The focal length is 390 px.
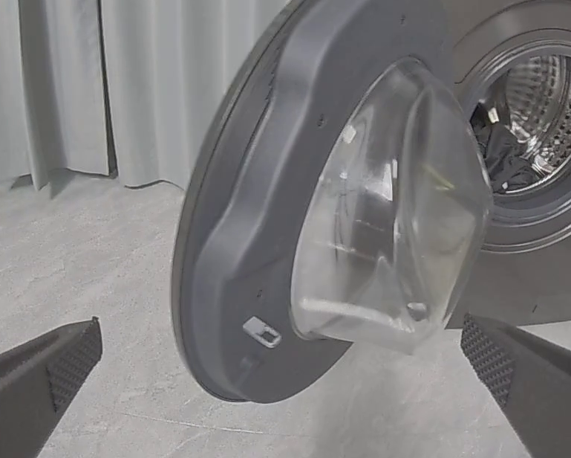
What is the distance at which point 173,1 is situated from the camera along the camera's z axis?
2.910 feet

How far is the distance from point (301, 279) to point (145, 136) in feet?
3.37

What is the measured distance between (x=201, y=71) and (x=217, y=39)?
0.354ft

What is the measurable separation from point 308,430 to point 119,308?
0.47 meters

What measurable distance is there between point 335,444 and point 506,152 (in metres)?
0.64

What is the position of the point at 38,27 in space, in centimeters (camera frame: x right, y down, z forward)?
(-72.5, -54.9, 88.4)

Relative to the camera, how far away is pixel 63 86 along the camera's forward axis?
1.03 metres

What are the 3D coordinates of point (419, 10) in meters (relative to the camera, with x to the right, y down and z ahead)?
(0.119, -0.182, 0.286)

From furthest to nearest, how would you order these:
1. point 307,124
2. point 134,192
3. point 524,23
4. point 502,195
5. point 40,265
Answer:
point 134,192, point 40,265, point 502,195, point 524,23, point 307,124

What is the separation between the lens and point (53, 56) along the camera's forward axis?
96.9 centimetres

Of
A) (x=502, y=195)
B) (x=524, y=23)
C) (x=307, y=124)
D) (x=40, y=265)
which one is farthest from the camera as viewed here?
(x=40, y=265)

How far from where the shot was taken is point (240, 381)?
0.29m

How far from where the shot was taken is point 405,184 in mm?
273

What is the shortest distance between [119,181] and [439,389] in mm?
1132

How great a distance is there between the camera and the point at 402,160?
0.27 m

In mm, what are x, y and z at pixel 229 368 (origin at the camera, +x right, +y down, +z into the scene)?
(-38, 98, 269)

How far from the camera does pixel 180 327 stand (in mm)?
246

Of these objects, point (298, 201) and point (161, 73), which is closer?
point (298, 201)

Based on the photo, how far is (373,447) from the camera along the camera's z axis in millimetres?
632

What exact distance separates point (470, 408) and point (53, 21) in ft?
4.60

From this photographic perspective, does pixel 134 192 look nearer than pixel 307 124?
No

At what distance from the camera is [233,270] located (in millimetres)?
227
